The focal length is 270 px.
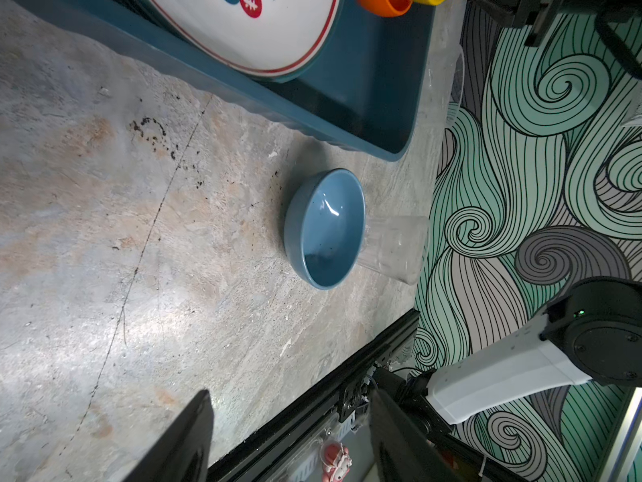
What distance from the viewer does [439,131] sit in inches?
24.90

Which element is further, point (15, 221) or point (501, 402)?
point (501, 402)

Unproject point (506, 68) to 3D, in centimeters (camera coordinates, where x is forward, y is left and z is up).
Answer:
(65.6, -40.3, 35.4)

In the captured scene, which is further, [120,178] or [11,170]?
[120,178]

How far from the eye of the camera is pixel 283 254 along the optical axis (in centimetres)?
28.8

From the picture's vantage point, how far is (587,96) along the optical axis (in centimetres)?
59.3

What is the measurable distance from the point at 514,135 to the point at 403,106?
0.48 m

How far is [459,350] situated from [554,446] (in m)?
0.24

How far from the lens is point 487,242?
698 millimetres

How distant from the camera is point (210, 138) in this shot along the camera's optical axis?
19.6 cm

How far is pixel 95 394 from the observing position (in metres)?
0.16

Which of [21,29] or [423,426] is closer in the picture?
[21,29]

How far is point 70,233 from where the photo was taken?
0.14 meters

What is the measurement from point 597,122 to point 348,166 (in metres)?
0.55

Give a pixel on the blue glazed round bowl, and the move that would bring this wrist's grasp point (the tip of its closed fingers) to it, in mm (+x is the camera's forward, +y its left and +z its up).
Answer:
(328, 229), offset (240, -19, 66)

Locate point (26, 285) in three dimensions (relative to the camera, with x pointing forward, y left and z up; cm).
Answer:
(12.5, 15.5, -2.2)

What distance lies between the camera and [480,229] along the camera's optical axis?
702 millimetres

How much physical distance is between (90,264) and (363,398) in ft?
1.60
